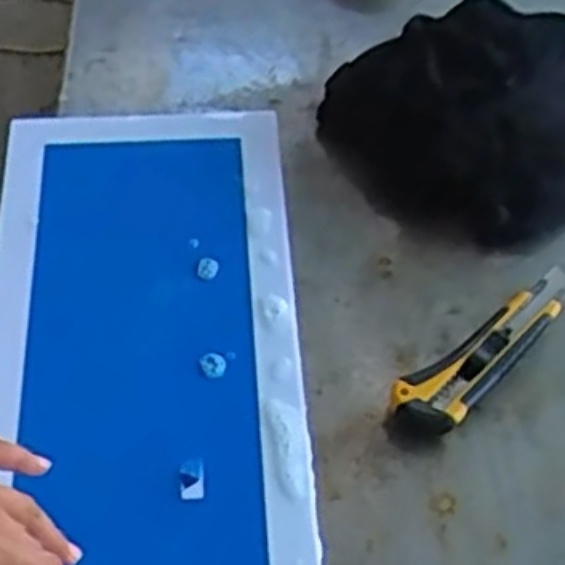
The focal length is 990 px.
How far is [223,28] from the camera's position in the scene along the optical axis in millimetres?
866

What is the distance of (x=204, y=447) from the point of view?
2.035 ft

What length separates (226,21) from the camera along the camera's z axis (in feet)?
2.88

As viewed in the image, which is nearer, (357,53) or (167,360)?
(167,360)

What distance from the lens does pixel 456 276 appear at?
692 mm

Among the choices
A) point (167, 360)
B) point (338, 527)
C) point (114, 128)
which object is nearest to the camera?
point (338, 527)

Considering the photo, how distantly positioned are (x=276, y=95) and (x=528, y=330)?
0.964 feet

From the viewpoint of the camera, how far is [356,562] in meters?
0.54

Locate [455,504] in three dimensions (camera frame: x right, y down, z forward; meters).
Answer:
(0.100, 0.128, 0.570)

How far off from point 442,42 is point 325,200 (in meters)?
0.16

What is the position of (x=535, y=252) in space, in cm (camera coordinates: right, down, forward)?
(17.2, -2.0, 69.1)

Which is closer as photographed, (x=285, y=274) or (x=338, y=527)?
(x=338, y=527)

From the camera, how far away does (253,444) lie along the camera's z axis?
0.59m

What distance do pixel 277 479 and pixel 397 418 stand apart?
8.4 centimetres

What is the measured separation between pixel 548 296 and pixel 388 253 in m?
0.11

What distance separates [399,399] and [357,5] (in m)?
0.40

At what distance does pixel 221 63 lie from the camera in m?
0.83

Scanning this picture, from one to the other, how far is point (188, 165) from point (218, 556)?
0.916 feet

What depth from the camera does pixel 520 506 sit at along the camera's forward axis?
0.57m

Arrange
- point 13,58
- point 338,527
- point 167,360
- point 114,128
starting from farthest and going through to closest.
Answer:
point 13,58 → point 114,128 → point 167,360 → point 338,527

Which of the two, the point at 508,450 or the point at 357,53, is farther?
the point at 357,53

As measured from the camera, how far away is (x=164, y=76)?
0.81 m

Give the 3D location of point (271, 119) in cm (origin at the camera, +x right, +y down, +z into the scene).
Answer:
(-0.9, -12.2, 76.0)
